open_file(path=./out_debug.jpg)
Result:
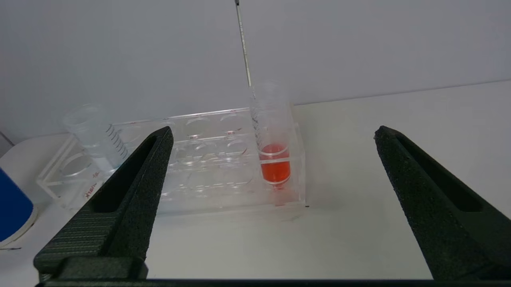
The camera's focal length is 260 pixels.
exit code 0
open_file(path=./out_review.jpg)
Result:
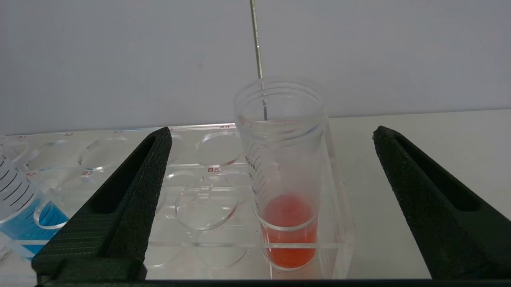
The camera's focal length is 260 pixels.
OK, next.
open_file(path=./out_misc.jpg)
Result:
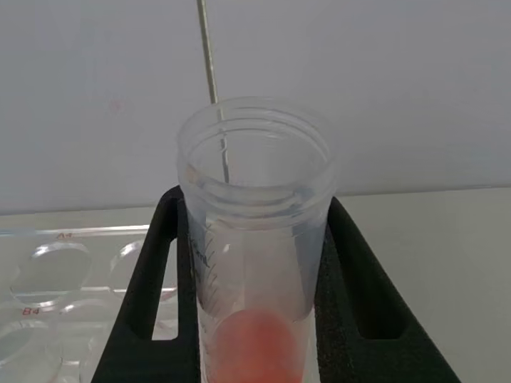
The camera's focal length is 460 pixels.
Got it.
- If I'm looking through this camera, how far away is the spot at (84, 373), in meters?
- approx. 0.206 meters
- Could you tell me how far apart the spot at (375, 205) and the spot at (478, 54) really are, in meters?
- approx. 0.101 meters
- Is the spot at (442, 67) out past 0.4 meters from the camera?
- no
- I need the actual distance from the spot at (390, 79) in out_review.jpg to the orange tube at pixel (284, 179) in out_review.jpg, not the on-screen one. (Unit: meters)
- approx. 0.150 meters
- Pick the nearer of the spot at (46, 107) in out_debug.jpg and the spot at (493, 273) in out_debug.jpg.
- the spot at (493, 273) in out_debug.jpg
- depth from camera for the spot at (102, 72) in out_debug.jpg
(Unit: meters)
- approx. 0.361 meters
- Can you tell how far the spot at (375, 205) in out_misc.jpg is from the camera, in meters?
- approx. 0.300 meters
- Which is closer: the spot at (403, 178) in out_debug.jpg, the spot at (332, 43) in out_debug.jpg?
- the spot at (403, 178) in out_debug.jpg
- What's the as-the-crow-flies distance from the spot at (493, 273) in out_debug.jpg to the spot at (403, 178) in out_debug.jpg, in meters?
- approx. 0.040 meters
